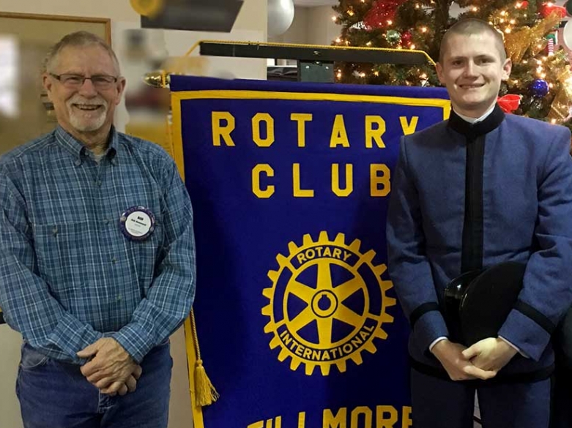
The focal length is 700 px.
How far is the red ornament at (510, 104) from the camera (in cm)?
245.9
